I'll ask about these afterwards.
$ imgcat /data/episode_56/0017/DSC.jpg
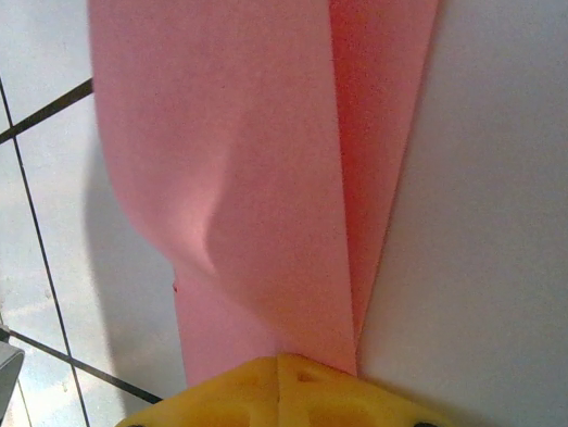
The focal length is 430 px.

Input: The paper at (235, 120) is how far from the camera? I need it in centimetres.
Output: 8.2
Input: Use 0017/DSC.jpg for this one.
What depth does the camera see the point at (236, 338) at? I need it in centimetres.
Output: 10.1
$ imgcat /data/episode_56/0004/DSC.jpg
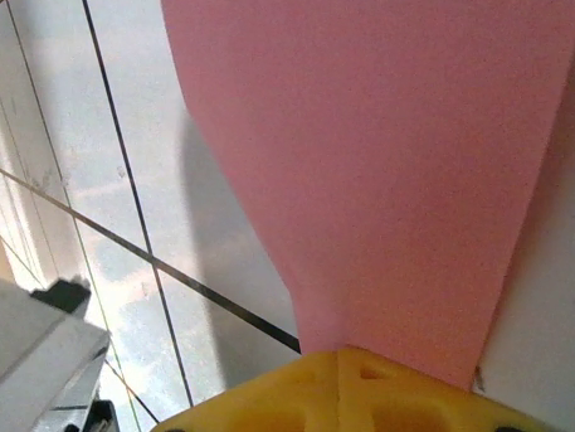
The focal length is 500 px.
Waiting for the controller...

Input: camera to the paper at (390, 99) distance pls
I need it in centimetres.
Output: 6.5
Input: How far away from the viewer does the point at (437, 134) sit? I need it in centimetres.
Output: 6.1
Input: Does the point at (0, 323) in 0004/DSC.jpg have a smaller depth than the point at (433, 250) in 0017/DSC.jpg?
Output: No
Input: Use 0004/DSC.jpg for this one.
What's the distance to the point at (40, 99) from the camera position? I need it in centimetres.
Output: 22.7
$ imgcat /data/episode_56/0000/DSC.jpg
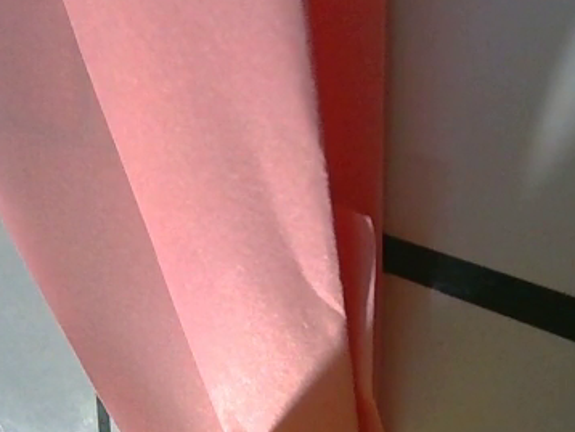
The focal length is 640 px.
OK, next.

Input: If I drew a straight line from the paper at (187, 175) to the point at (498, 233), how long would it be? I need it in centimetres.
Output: 4.0
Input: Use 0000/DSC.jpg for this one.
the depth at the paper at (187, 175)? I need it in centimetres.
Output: 8.2
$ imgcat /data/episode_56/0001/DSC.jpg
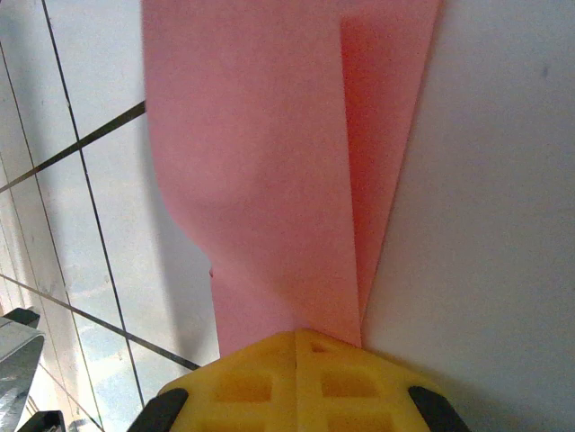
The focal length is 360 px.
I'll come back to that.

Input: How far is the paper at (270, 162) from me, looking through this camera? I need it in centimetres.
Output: 8.4
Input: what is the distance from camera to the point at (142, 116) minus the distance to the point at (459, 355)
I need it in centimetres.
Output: 6.1
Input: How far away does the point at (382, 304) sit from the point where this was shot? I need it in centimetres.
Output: 7.5
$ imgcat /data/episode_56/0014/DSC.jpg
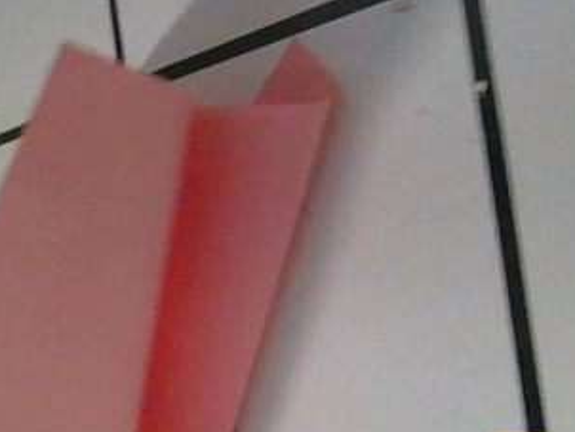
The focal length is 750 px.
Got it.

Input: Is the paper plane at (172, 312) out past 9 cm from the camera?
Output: Yes
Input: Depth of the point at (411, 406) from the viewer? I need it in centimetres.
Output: 14.4
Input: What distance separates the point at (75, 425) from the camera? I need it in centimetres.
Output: 15.4
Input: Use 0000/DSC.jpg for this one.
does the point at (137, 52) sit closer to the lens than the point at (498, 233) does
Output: No
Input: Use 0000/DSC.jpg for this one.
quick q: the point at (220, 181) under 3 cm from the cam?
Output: No
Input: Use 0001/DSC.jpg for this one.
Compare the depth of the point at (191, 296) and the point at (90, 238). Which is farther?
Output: point at (90, 238)
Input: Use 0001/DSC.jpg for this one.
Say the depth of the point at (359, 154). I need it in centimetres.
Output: 7.1
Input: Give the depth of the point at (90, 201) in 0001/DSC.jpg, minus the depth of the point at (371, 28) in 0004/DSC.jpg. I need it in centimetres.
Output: 11.8
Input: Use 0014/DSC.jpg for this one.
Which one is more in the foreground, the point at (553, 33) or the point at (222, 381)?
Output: point at (553, 33)
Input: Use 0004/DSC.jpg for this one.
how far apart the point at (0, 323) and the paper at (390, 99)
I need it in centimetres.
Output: 8.0
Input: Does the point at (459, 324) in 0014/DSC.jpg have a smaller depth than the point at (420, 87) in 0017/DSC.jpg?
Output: No
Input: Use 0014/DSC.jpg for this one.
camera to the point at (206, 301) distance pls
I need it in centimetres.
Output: 17.7
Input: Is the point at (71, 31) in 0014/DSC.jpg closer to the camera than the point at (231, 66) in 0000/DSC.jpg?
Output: No
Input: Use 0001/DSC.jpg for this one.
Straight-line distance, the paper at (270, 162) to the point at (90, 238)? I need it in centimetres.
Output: 15.3
